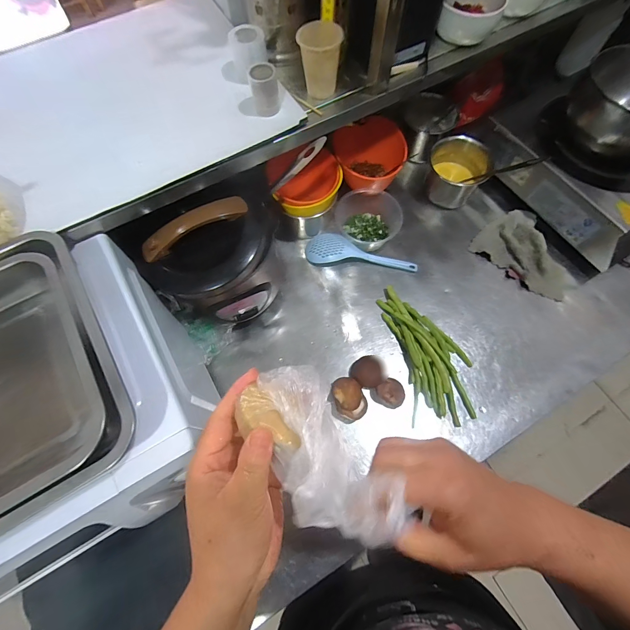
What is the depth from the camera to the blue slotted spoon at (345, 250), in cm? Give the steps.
Opposite edges: (305, 258), (417, 265)
Real size parallel to the image plane: about 24.7 cm
Size in pixels = sqrt((417 - 305)^2 + (265 - 258)^2) = 112 px
Focal length: about 330 px
Depth = focal length * real size / size in pixels = 330 * 24.7 / 112 = 72.8 cm
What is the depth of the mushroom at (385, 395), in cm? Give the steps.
Opposite edges: (375, 402), (400, 382)
Real size parallel to the image plane: about 5.8 cm
Size in pixels = sqrt((400 - 375)^2 + (402 - 382)^2) = 32 px
Depth = focal length * real size / size in pixels = 330 * 5.8 / 32 = 59.8 cm
